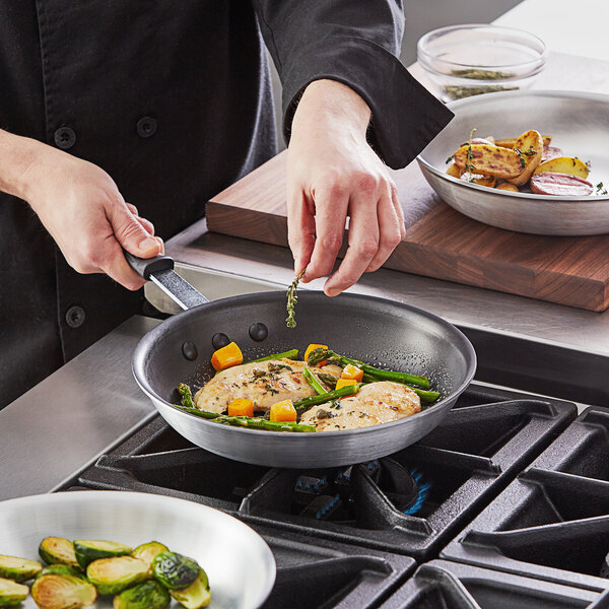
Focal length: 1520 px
The brussels sprout at column 62, row 592 is how far from the glass bowl at column 480, row 59?
=> That's roughly 1.03 m.
camera-to-glass bowl at column 480, row 59 minus camera-to-green vegetable at column 249, row 420?
=> 0.70 m.
Is the distance from the camera to the brussels sprout at column 62, row 592 smaller than the distance from the camera to the chicken breast at column 259, row 384?
=> Yes
How much distance separates the camera from the non-stick fry pan at column 314, row 326?
=> Somewhere near 1.21 m.
